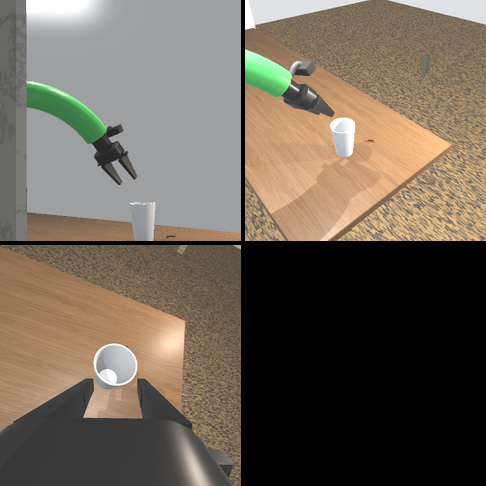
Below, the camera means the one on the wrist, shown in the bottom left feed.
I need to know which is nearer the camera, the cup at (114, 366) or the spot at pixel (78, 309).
the cup at (114, 366)
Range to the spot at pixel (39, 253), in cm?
157.9 centimeters
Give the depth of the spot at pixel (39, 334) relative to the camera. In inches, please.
12.5 inches
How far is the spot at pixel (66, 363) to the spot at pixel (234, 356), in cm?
231.0 centimeters
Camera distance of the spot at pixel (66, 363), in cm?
30.9 centimeters
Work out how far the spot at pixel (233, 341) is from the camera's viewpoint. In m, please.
1.904 meters
